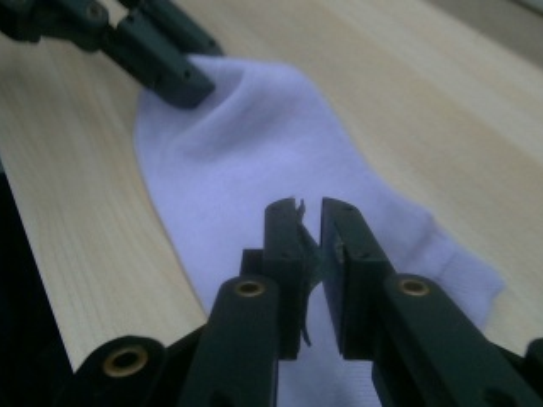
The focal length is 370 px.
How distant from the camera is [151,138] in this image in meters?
0.173

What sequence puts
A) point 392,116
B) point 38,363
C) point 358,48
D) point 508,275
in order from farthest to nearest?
point 38,363 → point 358,48 → point 392,116 → point 508,275

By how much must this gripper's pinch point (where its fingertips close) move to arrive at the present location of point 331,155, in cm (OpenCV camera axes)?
(1.6, -2.7, 4.8)

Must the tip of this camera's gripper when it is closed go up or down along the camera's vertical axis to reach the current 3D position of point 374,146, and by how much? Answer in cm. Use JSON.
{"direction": "up", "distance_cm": 3.1}

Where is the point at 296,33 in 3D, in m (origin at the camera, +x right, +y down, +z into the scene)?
(0.014, -0.094, 0.202)

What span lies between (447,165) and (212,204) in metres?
0.099

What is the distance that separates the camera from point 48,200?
0.548 ft

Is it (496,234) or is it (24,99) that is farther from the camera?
(24,99)

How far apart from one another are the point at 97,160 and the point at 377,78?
5.54 inches

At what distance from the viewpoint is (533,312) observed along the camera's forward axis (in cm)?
12.3

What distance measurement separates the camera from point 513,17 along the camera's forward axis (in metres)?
0.189

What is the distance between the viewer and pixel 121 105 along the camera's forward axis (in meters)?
0.191

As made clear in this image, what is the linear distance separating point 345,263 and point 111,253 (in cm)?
11.4

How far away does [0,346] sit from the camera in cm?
22.3

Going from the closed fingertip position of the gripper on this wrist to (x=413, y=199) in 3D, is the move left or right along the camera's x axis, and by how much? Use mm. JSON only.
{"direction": "right", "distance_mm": 47}

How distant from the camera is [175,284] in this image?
0.468 ft

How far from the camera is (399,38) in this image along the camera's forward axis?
19.1 centimetres

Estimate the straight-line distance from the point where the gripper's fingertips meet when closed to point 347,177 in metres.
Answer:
0.051

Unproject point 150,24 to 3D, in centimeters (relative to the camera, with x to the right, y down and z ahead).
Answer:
(-4.8, -7.1, 14.6)

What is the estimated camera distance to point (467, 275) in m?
0.131

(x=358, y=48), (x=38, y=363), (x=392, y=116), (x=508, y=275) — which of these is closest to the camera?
(x=508, y=275)

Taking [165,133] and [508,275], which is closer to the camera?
[508,275]

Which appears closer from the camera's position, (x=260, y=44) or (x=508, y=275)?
(x=508, y=275)

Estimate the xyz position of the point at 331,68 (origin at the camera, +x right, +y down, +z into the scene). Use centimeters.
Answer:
(3.1, -6.8, 18.7)

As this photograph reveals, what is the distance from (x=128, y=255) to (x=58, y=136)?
81 mm

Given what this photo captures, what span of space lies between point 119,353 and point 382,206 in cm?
11.6
